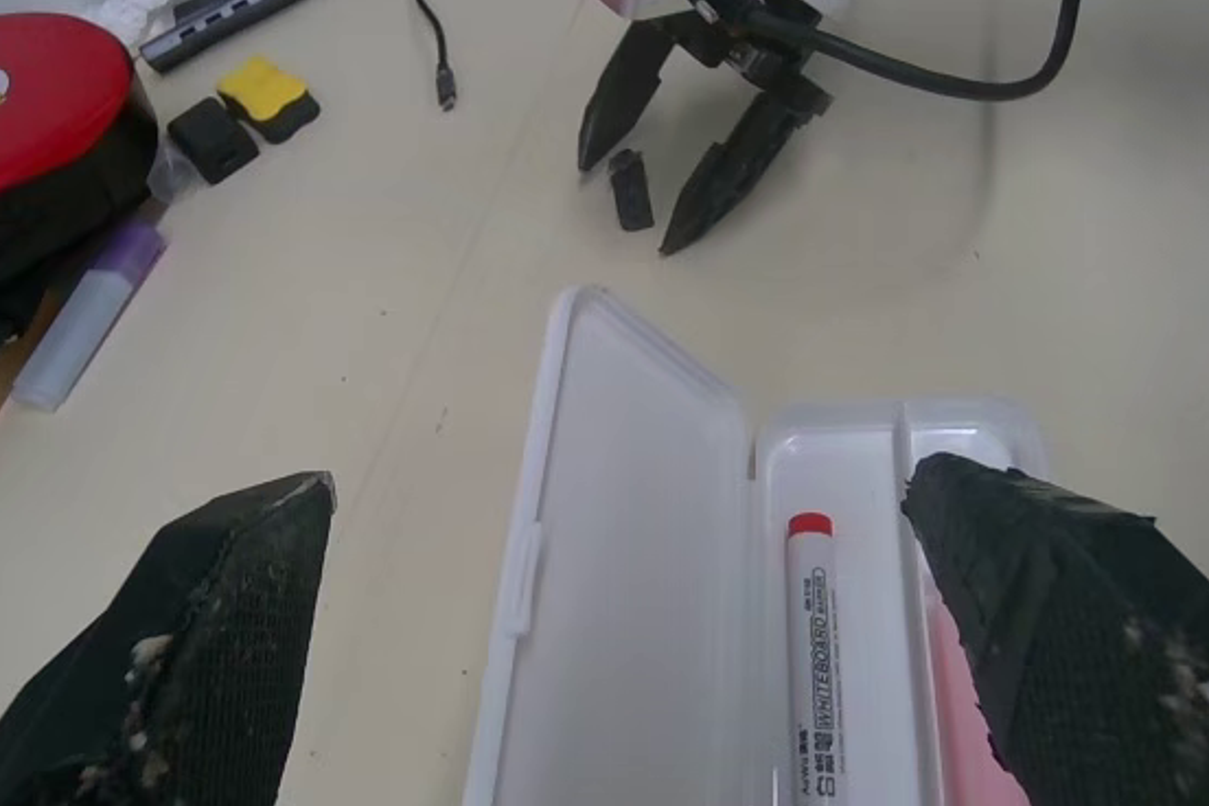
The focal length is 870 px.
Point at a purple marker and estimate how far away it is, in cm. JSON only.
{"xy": [49, 375], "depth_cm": 41.5}
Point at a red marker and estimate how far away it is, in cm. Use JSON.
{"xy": [813, 655], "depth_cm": 24.4}
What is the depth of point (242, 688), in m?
0.073
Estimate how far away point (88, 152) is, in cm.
42.2
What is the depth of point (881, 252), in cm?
32.5
